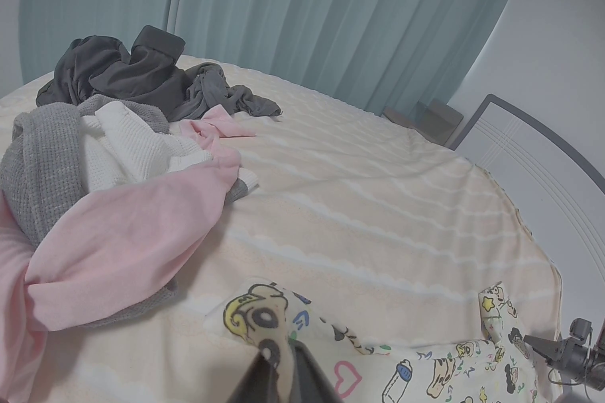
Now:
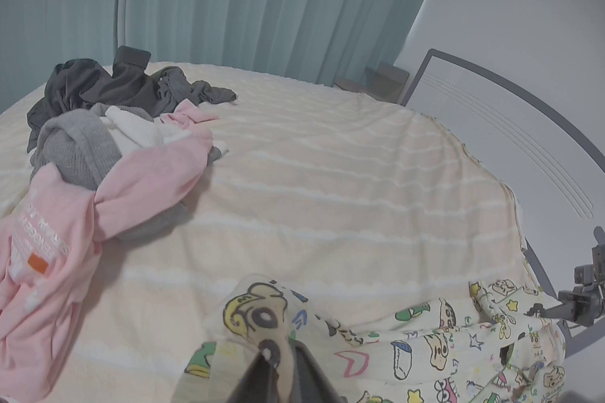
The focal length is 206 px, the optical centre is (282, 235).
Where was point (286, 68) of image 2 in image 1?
[336, 89]
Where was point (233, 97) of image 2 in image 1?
[277, 111]
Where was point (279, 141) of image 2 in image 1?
[325, 182]
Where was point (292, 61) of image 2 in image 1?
[343, 83]
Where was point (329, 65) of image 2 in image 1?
[381, 93]
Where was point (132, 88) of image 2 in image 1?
[151, 80]
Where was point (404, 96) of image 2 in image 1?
[455, 140]
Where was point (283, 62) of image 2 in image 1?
[334, 83]
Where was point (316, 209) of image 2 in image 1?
[363, 301]
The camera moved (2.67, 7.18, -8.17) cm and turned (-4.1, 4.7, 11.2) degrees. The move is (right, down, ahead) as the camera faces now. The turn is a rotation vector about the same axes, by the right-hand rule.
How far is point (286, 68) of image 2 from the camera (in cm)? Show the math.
Match in image 1: (336, 89)
Lens distortion: too large to triangulate
Depth ≈ 105.9 cm
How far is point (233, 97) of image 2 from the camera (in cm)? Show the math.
Match in image 1: (277, 111)
Lens distortion: too large to triangulate
Depth ≈ 46.0 cm
